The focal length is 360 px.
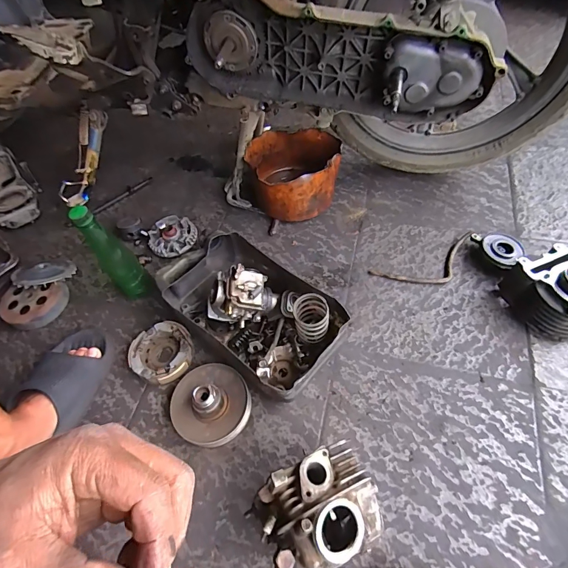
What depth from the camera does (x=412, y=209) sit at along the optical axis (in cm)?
76.2

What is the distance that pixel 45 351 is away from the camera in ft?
2.182

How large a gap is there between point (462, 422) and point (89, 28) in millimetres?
1223

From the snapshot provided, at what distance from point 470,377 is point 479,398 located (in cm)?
3.5

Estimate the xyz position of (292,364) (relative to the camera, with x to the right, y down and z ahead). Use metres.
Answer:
(0.014, 0.129, 0.577)

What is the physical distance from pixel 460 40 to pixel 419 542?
687 millimetres

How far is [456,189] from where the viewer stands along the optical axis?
78.3 cm

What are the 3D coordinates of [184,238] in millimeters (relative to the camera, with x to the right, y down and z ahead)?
(-211, -97, 763)

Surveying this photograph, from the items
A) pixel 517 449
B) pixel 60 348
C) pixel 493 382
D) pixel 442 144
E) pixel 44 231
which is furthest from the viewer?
pixel 44 231

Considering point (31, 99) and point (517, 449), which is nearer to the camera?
point (517, 449)

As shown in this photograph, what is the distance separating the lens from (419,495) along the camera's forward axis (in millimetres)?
488

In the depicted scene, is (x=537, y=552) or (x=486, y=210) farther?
(x=486, y=210)

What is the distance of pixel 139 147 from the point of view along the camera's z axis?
3.390 feet

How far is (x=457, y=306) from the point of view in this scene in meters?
0.633

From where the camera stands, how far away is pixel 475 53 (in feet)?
1.718

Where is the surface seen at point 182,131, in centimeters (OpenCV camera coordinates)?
(-29.3, -44.1, 104.6)

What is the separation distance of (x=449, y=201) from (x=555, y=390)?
409 mm

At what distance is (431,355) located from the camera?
591mm

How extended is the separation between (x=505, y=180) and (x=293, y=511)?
0.773m

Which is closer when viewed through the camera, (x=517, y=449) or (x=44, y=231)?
(x=517, y=449)

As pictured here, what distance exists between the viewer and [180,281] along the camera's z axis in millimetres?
625

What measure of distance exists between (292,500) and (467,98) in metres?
0.629

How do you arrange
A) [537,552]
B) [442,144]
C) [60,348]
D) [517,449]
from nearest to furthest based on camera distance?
[537,552] → [517,449] → [60,348] → [442,144]
